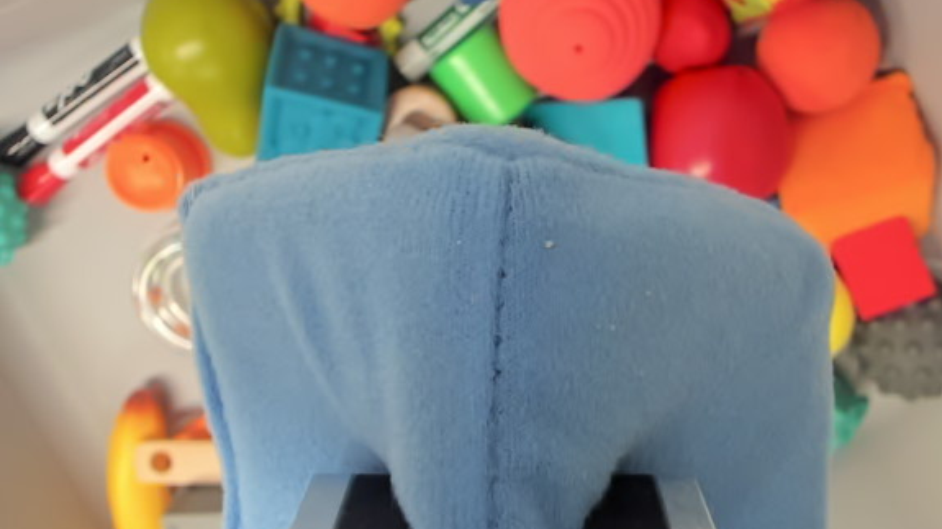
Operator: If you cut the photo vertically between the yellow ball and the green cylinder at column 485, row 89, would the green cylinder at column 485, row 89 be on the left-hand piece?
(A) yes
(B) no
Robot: A
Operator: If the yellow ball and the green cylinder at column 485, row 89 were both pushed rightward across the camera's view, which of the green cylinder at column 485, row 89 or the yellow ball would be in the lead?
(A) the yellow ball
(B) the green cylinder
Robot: A
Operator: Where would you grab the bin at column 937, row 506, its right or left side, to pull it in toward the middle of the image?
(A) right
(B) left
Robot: B
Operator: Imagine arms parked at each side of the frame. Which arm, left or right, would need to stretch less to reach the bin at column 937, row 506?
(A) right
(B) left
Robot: A
